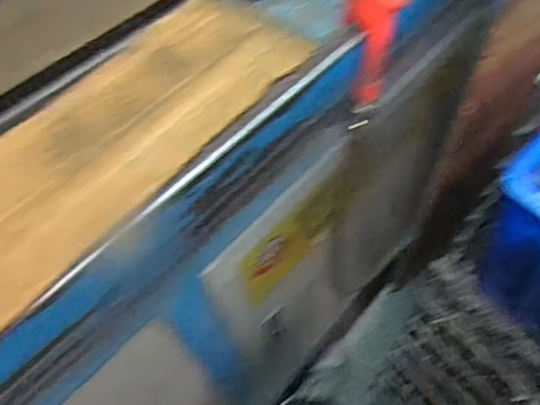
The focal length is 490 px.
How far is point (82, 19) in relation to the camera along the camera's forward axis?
17.65 inches

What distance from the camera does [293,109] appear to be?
438 millimetres

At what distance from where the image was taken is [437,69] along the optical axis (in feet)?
2.086

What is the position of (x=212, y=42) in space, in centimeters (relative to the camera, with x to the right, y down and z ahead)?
(-4.9, -14.8, 46.5)

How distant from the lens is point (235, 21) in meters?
0.479

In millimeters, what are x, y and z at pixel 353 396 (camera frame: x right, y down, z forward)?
(160, 363, 900)

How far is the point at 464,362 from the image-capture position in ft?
2.169

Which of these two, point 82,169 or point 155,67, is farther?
point 155,67

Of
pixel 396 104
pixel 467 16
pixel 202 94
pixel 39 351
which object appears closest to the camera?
pixel 39 351

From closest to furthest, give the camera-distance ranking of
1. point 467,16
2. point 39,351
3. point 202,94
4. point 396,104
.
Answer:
point 39,351 < point 202,94 < point 467,16 < point 396,104

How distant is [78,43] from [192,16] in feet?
0.340

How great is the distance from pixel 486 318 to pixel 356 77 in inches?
14.72

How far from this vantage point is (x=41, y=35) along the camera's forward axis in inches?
16.56

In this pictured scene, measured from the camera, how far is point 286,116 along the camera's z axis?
0.435 meters

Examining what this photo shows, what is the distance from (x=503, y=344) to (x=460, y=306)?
73 mm

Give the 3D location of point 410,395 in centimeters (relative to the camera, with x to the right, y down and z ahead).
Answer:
(23.1, 31.5, 77.4)

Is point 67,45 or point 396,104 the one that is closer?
point 67,45

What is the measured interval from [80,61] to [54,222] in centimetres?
15.5

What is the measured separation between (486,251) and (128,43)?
1.518ft

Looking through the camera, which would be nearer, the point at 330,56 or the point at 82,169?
the point at 82,169

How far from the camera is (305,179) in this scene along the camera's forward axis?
0.521m

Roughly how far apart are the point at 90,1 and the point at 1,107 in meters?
0.120

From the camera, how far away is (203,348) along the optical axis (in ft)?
1.799
